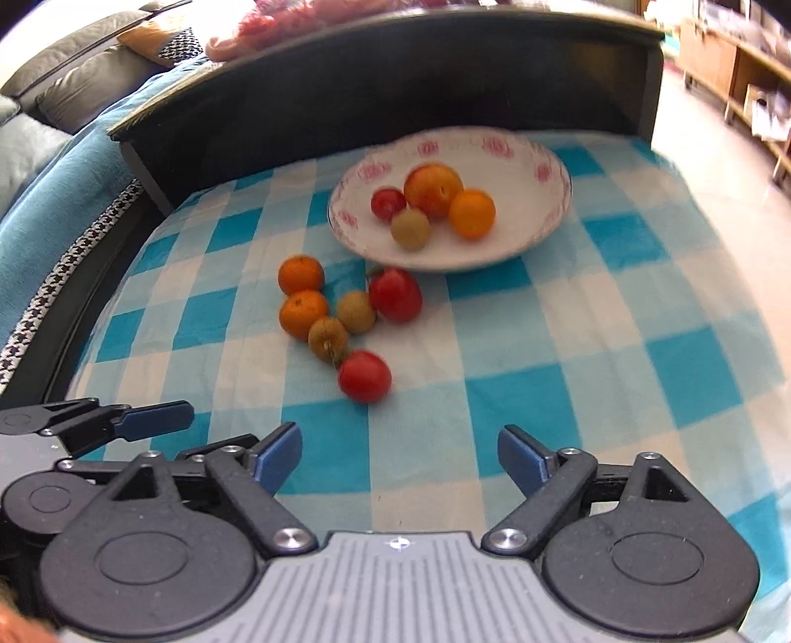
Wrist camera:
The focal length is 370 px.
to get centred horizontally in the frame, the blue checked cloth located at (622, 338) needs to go left.
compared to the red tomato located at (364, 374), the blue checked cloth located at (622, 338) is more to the right in this shot.
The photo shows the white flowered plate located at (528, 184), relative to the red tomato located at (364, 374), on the right.
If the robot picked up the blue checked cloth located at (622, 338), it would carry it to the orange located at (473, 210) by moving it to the left in the frame.
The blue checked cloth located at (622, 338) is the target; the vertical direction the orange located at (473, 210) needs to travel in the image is down.
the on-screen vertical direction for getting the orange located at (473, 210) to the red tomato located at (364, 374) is down
